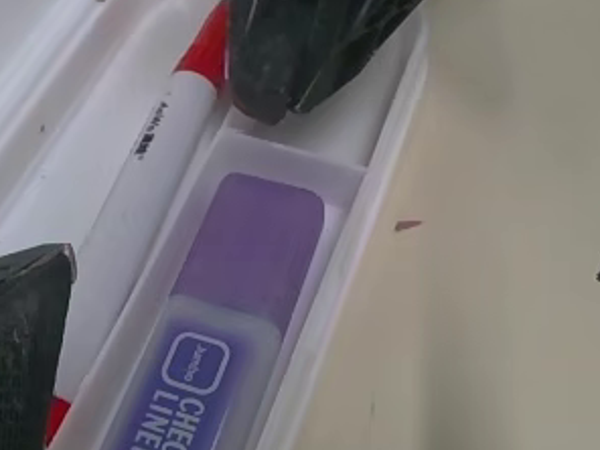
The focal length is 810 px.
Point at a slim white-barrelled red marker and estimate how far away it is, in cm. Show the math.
Position in the image: (112, 256)
Endpoints: (103, 205), (156, 229)
Size in pixels = sqrt((156 - 103)^2 + (229 - 205)^2) = 58 px
Physical size ≈ 1.4 cm
Distance = focal length * physical size / size in pixels = 810 * 1.4 / 58 = 19.6 cm
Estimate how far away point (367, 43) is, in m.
0.188
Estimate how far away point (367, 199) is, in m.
0.196
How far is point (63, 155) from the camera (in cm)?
20.7
